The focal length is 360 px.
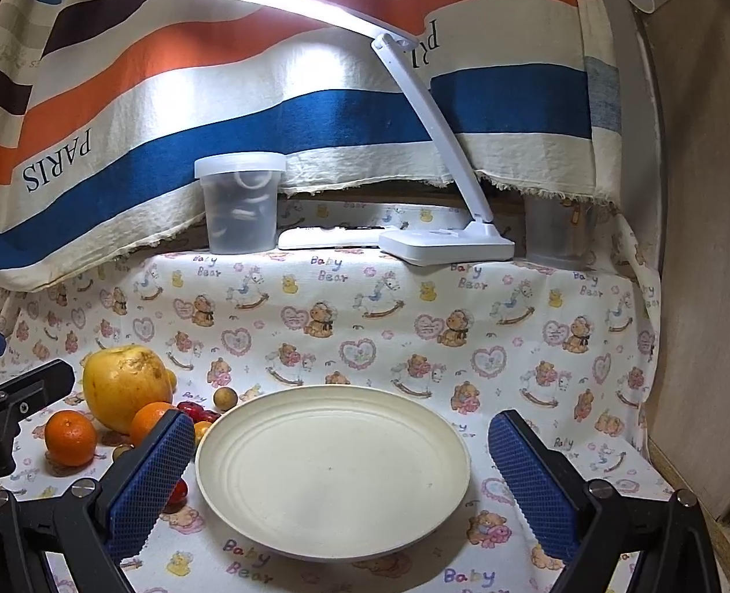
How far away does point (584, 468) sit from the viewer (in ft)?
0.890

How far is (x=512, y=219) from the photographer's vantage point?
371mm

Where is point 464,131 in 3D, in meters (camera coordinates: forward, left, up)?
(0.308, -0.097, 0.160)

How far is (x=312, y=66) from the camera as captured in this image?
321 millimetres

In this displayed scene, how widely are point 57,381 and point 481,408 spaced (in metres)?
0.350

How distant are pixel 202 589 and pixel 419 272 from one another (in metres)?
0.302

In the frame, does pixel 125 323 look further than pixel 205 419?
Yes

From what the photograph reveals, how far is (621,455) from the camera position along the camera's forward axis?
0.269 metres

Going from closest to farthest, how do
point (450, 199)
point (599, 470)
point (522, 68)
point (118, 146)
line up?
point (522, 68) → point (599, 470) → point (118, 146) → point (450, 199)

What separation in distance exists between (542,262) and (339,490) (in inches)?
11.47

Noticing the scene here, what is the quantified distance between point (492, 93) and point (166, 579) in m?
0.435

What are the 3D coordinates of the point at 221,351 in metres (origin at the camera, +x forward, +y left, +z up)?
(0.370, 0.160, -0.061)

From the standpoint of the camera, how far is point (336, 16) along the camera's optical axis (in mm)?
250

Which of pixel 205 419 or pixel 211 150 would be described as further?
pixel 211 150

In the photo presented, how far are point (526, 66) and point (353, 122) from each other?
0.633ft

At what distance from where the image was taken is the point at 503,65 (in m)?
0.250

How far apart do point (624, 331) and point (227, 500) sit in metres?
0.403

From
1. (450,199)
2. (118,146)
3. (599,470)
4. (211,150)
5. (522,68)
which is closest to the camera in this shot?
(522,68)

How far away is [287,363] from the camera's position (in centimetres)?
36.2

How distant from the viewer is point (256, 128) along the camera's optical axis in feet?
1.285

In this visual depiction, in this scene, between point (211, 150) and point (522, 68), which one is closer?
point (522, 68)

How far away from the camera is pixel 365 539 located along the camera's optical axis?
0.180m

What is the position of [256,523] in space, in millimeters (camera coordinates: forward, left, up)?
(183, 67, -143)
